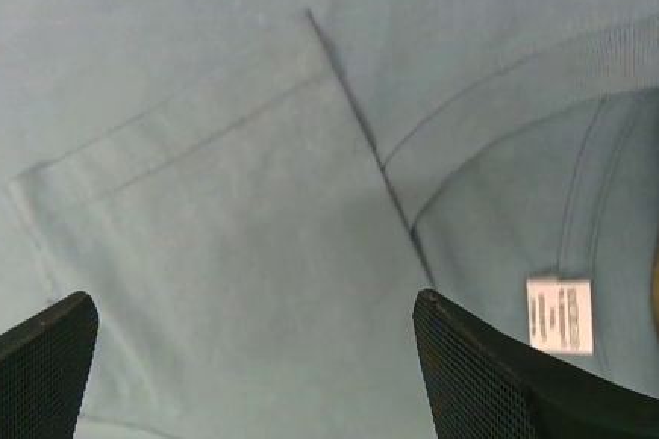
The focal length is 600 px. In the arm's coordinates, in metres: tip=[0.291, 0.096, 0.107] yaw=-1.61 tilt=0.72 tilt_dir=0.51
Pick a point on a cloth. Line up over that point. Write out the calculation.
Cloth: at (64, 77)
Where the gripper would land: (359, 216)
Gap right in the picture ≈ -0.139 m
Gap up in the picture ≈ 0.053 m
Picture right, in the arm's axes = (cos(yaw), sin(yaw)) = (cos(-1.61), sin(-1.61)) = (-0.039, -0.999)
Picture up, in the arm's axes = (-sin(yaw), cos(yaw)) = (0.999, -0.039)
Move = gap right × picture right + gap up × picture up = -0.139 × (-0.039, -0.999) + 0.053 × (0.999, -0.039) = (0.058, 0.137) m
New position = tip + move = (0.291, 0.096) + (0.058, 0.137) = (0.349, 0.233) m
Length of the move = √(0.058² + 0.137²) = 0.149 m
Already lined up (within 0.02 m)? 0.149 ≥ 0.02, so no
